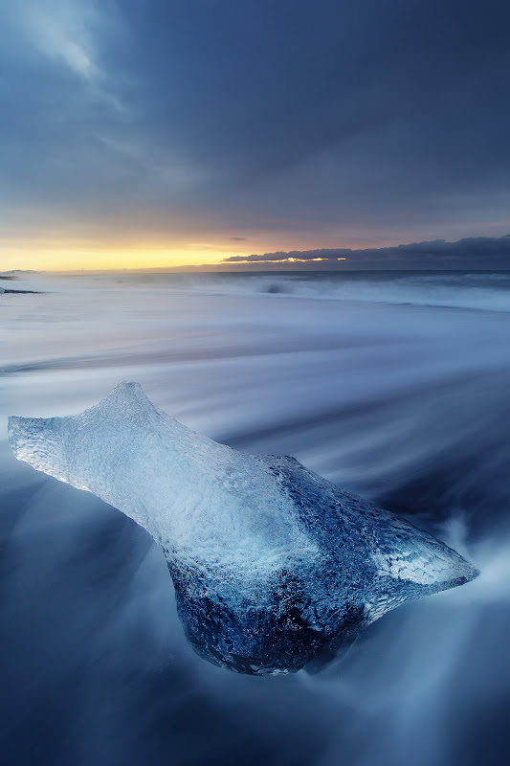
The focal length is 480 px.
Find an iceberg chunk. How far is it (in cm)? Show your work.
Position in the image: (242, 532)
Opposite edges: (12, 417), (388, 609)
Size in the image = √((388 − 12)² + (609 − 417)²) = 422 px
Real size ≈ 80.0 cm
Distance = focal length × real size ÷ size in the image = 480 × 80.0 ÷ 422 = 91.0 cm
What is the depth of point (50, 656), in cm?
90.3
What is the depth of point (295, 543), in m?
0.873
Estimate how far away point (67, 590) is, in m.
1.040
